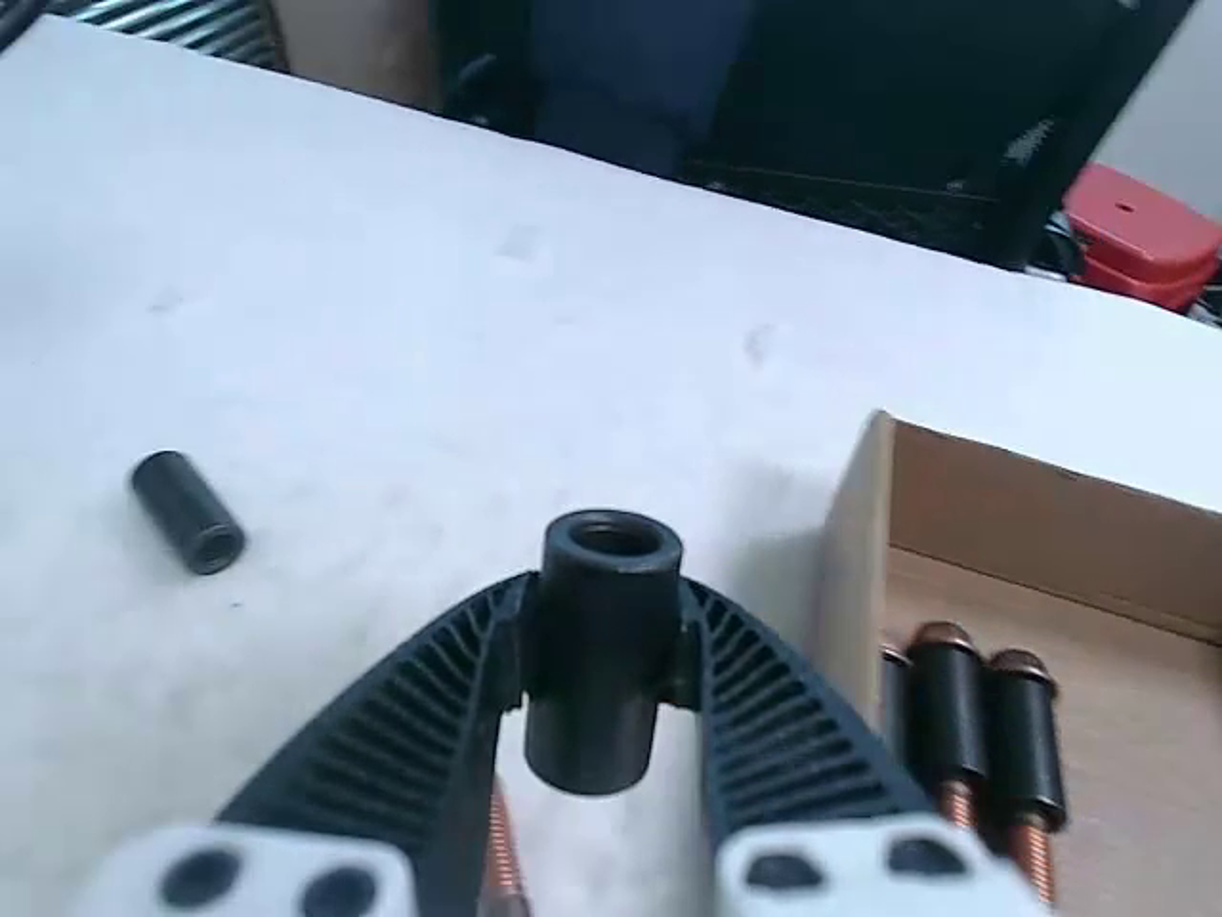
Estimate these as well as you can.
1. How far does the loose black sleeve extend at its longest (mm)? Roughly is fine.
About 41 millimeters.
